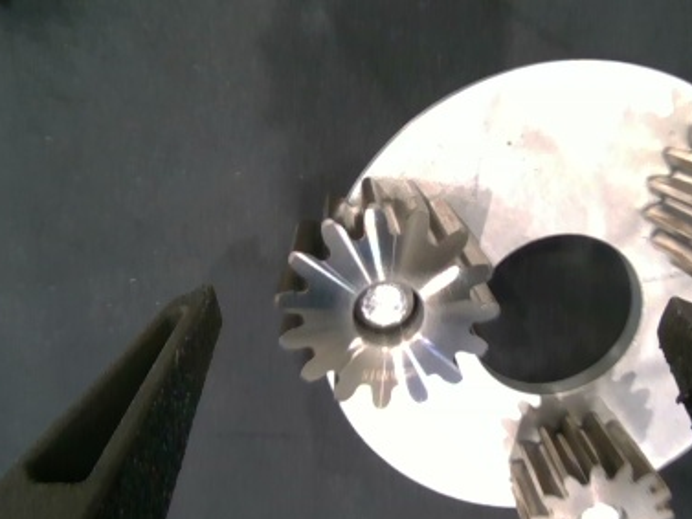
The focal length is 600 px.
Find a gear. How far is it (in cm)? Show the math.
Pixel: (393, 301)
Edges: (314, 379), (465, 227)
Apparent size = √((465 - 314)² + (379 - 227)²) = 214 px
True size ≈ 5.0 cm
Depth = focal length · true size / apparent size = 600 · 5.0 / 214 = 14.0 cm
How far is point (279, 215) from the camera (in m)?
0.166
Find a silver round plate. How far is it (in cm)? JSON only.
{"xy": [535, 147], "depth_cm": 15.3}
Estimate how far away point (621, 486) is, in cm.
16.6
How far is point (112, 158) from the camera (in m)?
0.157
